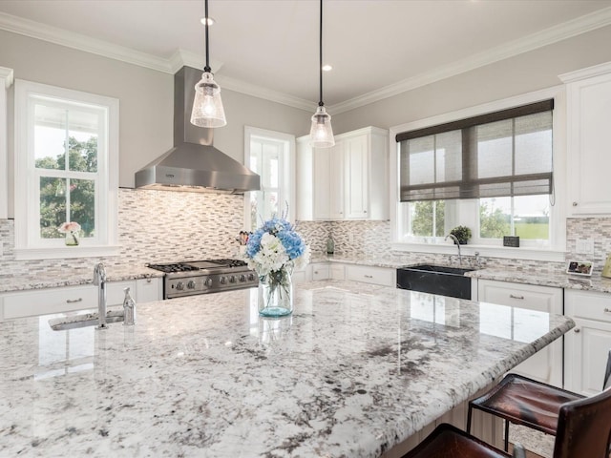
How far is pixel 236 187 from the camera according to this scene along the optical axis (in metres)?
3.48

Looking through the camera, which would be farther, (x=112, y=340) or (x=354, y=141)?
(x=354, y=141)

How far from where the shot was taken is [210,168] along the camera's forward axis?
333 cm

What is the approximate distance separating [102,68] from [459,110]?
11.0 feet

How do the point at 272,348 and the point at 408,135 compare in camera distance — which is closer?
the point at 272,348

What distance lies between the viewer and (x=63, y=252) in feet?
10.3

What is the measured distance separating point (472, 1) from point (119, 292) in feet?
11.0

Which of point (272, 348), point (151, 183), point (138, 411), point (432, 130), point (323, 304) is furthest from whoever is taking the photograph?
point (432, 130)

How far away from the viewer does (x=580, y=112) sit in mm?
2703

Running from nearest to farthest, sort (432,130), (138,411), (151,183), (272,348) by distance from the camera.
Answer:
(138,411)
(272,348)
(151,183)
(432,130)

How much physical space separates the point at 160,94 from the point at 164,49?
17.4 inches

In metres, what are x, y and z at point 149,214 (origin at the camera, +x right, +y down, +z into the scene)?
(-1.49, -0.14, 3.58)

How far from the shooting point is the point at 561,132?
302 cm

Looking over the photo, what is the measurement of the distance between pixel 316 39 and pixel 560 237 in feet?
8.56

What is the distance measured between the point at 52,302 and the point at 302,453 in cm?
266

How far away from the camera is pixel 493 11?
2.77 meters

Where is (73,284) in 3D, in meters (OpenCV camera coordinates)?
(-1.68, 0.41, 2.72)

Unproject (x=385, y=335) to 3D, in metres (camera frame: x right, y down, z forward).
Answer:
(0.29, 0.39, 1.35)

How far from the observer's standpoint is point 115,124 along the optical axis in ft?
11.1

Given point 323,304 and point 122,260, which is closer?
point 323,304

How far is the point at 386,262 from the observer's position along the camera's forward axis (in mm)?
3857

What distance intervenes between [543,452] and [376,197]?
8.89 feet

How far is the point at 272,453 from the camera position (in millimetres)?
665
